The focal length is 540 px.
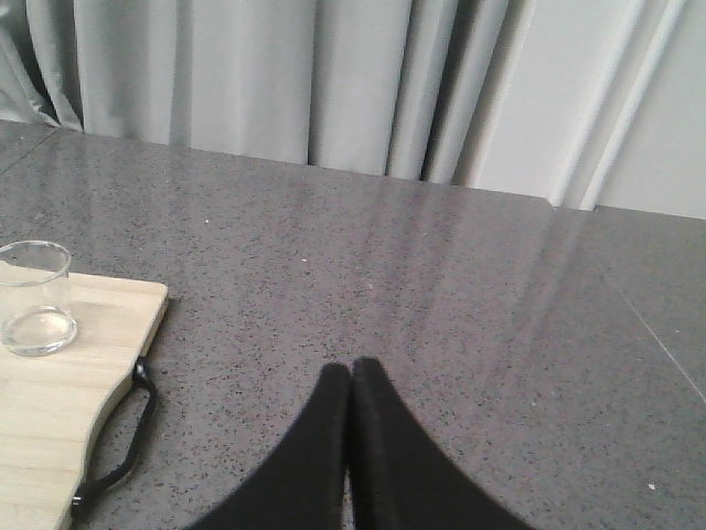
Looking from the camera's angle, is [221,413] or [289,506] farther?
[221,413]

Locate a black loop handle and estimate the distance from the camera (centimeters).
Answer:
(116, 443), 32.8 centimeters

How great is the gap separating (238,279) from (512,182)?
45.5cm

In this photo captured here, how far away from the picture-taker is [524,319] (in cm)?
51.7

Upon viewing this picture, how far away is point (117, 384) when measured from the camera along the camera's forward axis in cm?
34.3

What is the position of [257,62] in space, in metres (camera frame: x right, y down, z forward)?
(-0.123, -0.235, 0.669)

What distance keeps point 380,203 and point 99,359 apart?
0.402 metres

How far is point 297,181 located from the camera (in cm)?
69.3

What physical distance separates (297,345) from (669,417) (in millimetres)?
302

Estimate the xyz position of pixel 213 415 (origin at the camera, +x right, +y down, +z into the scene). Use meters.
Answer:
(-0.095, 0.107, 0.358)

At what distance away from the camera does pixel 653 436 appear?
0.414 meters

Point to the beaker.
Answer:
[35,299]

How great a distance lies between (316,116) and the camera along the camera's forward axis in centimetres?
73.2

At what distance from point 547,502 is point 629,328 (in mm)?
255

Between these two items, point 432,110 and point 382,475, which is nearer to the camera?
point 382,475

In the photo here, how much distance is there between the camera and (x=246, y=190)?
64.7cm

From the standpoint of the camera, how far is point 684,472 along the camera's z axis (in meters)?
0.388

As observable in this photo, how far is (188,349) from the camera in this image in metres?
0.406
